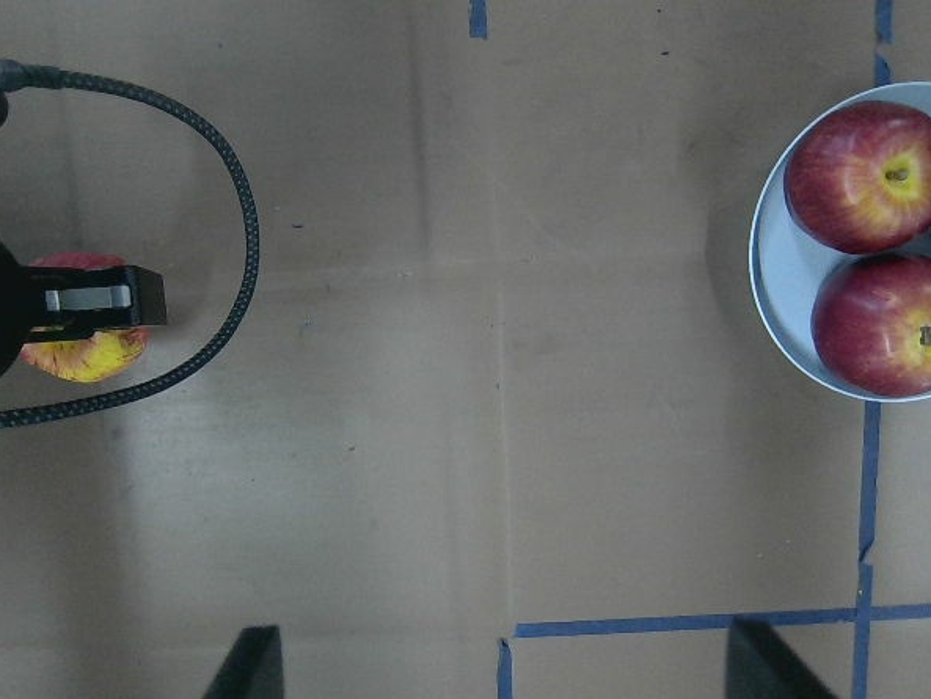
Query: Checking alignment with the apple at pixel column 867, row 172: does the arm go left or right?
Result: The answer is right.
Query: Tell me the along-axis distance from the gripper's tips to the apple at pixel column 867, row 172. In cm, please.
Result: Close to 22.3cm.
